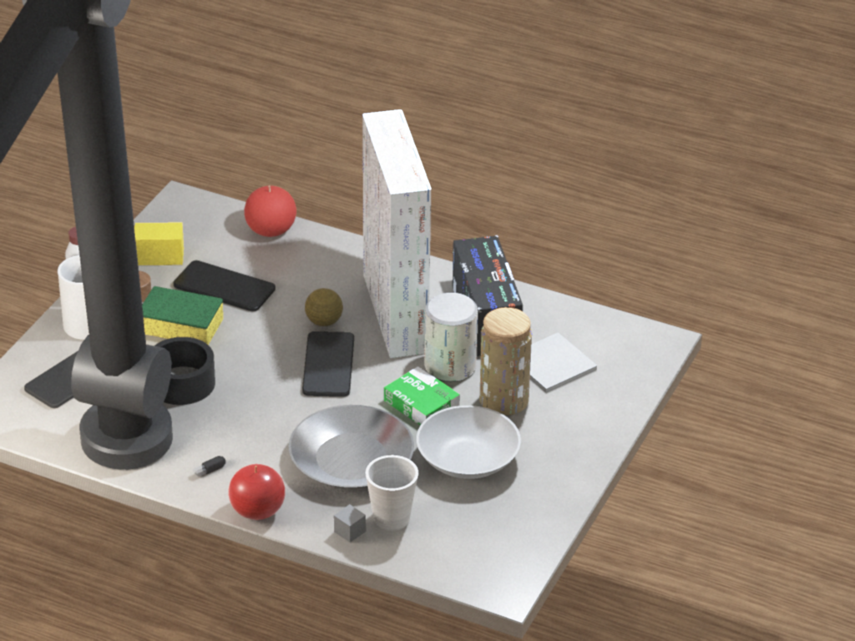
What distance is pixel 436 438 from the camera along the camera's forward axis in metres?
3.545

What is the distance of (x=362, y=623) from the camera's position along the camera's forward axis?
4134 mm

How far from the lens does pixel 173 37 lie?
18.123 ft

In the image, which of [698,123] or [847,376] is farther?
[698,123]

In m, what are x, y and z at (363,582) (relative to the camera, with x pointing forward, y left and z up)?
(3.373, 0.084, -0.346)

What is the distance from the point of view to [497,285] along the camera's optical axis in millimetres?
3702

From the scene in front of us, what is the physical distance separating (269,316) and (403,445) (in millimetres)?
366

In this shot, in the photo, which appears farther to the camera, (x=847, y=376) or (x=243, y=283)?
(x=847, y=376)

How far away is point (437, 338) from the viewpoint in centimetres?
361.7

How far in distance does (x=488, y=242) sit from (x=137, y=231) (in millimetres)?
533

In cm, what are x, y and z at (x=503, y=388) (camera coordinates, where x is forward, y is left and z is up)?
(356.8, -10.5, -9.5)

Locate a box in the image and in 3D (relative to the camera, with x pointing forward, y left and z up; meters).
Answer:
(396, 231), at (3.565, 0.044, 0.124)

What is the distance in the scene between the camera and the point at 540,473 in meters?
3.511

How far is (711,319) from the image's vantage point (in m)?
4.771

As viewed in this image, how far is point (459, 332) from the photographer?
3.606 meters

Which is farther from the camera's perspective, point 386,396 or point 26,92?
point 386,396

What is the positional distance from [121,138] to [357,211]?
1841mm

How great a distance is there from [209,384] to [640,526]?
100.3 centimetres

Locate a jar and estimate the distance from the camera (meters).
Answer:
(505,360), 3.537 meters
